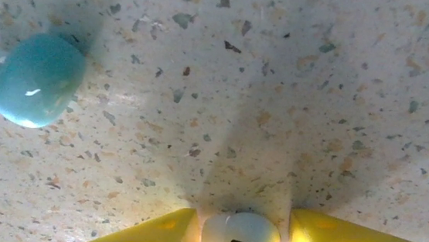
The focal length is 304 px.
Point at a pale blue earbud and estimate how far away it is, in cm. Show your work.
Location: (33, 81)
Opposite edges: (38, 33), (38, 127)
Size in pixels = 127 - 33 = 94 px
Physical size ≈ 2.0 cm
Distance = focal length · physical size / size in pixels = 304 · 2.0 / 94 = 6.5 cm
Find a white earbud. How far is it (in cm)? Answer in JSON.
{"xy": [240, 235], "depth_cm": 8.4}
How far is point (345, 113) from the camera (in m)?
0.07
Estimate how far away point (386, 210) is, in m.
0.09
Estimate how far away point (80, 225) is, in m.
0.10
